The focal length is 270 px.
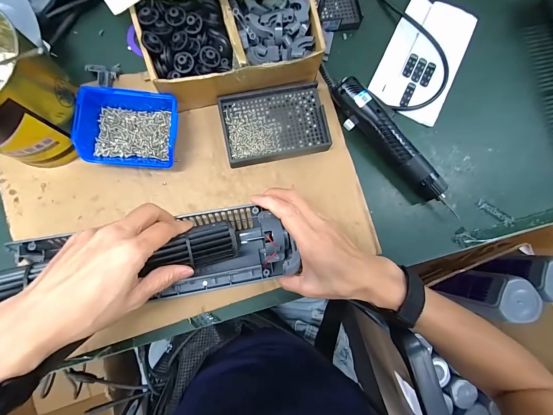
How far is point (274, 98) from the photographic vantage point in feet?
1.178

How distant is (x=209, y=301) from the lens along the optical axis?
334mm

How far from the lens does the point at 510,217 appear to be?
38.5 centimetres

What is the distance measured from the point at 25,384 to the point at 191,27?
1.198ft

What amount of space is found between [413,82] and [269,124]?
22.8 cm

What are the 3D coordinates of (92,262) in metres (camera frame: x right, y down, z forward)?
(-0.137, 0.041, 0.200)

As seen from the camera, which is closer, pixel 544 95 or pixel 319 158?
pixel 319 158

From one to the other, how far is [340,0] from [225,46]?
0.670ft

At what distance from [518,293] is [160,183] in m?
0.604

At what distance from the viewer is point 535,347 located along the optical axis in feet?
2.119

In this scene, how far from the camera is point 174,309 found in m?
0.329

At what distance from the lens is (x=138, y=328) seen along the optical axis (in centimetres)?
32.0

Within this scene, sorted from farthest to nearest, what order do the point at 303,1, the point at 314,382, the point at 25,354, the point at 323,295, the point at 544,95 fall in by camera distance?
the point at 544,95
the point at 314,382
the point at 303,1
the point at 323,295
the point at 25,354

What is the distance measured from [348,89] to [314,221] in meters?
0.193

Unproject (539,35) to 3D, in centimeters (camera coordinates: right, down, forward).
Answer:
(42.0, -27.5, 43.0)

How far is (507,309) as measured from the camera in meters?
0.474

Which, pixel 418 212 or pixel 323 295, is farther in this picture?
pixel 418 212

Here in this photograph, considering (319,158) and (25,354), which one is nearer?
(25,354)

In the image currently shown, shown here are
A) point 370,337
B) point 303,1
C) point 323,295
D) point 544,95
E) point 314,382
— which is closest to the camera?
point 323,295

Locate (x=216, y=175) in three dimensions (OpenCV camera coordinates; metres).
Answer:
(-0.078, -0.042, 0.354)

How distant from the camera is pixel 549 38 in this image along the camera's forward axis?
0.425m

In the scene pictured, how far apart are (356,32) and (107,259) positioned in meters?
0.432

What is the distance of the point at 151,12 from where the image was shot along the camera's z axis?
0.299 meters
